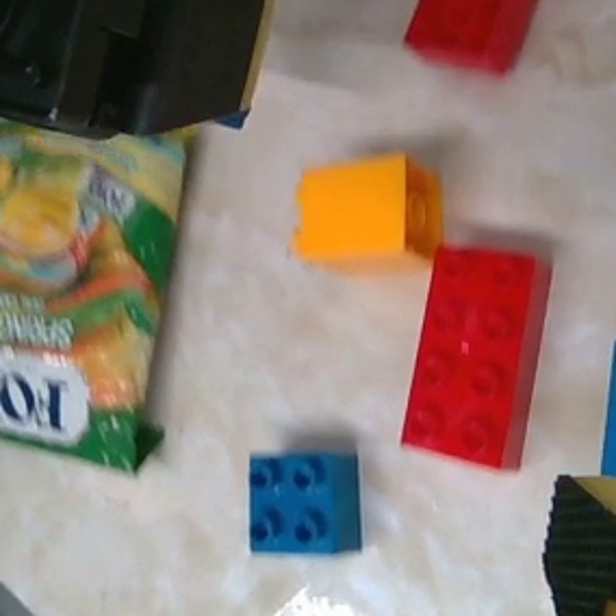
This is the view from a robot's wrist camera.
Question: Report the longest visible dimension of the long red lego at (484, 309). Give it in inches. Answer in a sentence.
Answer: A ruler laid along the long red lego at (484, 309) would read about 2.4 in.

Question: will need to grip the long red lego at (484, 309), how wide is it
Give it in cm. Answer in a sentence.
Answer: The real-world width of the long red lego at (484, 309) is close to 3.3 cm.

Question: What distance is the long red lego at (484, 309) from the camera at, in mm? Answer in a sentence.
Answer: Seen from the camera, the long red lego at (484, 309) lies at a depth of 255 mm.

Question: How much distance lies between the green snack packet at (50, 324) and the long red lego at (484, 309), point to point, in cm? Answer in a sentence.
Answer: distance from the green snack packet at (50, 324) to the long red lego at (484, 309) is roughly 17.7 cm

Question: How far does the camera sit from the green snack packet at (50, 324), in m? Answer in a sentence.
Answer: The estimated depth of the green snack packet at (50, 324) from the camera is 0.345 m.

